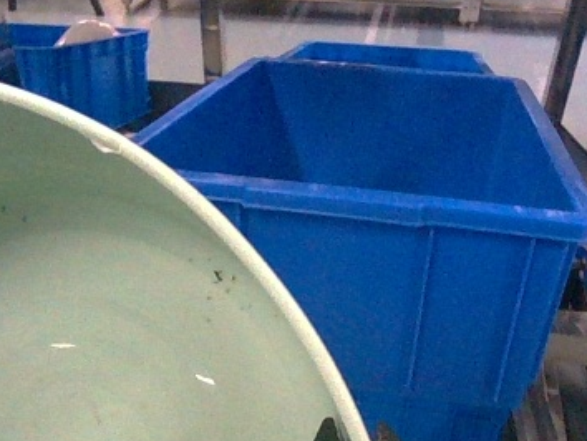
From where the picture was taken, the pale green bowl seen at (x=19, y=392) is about 11.7 cm away.
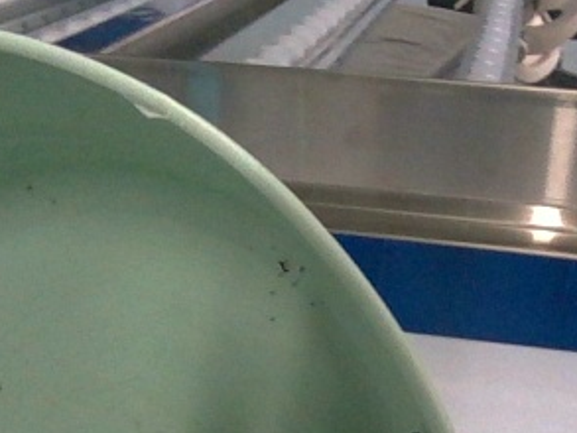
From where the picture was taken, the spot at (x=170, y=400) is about 11.8 cm away.
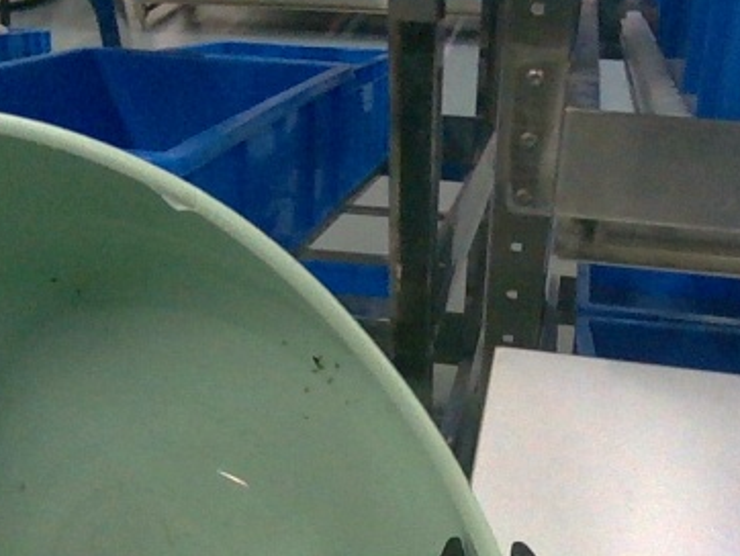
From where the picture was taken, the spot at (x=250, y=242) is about 7.0 cm away.
